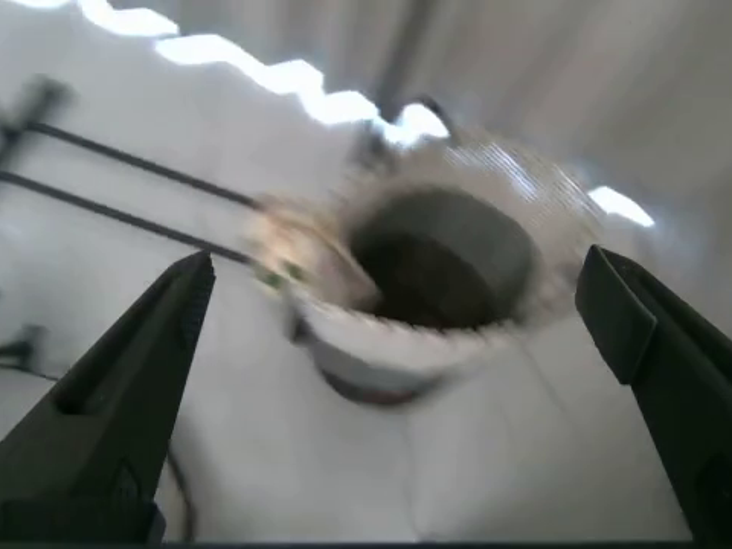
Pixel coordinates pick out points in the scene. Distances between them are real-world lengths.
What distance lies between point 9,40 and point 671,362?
1.493 meters

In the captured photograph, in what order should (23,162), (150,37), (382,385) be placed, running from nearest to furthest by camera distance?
(382,385) → (23,162) → (150,37)

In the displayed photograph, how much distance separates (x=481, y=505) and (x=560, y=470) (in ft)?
0.688

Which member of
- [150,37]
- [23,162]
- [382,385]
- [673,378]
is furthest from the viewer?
[150,37]

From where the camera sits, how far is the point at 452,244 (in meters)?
1.037

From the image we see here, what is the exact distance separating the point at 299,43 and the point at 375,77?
0.211 meters

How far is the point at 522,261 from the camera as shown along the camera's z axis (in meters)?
0.954

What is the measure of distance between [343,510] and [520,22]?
1080 mm

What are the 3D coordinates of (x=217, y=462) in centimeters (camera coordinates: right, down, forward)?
(-27.3, 34.6, 90.1)

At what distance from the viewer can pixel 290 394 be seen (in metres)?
0.985

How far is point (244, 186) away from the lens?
116.6 centimetres

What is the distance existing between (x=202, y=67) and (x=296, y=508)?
3.542ft

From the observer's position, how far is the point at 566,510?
1.034 meters

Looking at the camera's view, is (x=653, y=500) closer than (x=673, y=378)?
No

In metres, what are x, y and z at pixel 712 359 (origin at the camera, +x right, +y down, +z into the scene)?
(0.096, 0.023, 0.136)

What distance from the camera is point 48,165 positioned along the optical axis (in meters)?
1.048

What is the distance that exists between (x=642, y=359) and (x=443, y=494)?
92.1cm

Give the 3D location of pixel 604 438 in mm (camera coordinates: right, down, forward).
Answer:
(550, 377, 1132)

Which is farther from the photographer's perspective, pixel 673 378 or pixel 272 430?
pixel 272 430

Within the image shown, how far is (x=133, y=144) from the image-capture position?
1132 mm

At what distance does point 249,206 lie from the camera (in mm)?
1140

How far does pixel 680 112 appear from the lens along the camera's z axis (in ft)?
3.911

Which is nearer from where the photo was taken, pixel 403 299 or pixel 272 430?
pixel 272 430
